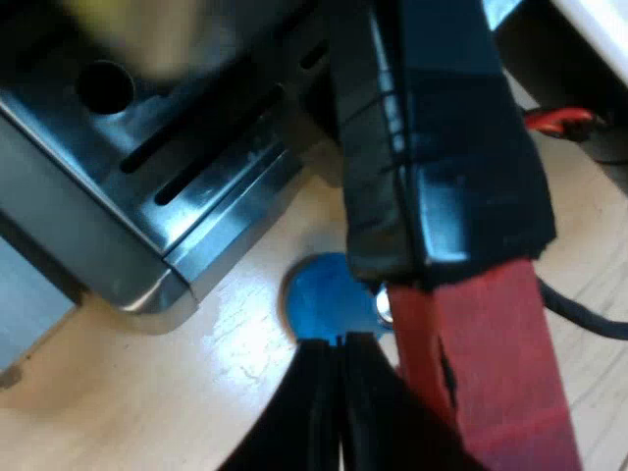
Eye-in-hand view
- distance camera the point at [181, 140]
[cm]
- 21.3cm.
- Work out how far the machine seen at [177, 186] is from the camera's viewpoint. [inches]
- 8.4in.
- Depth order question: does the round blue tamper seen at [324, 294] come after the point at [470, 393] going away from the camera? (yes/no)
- Yes.
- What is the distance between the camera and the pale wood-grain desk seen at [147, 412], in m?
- 0.251m.
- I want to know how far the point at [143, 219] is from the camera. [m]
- 0.204m.
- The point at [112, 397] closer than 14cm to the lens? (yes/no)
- No.
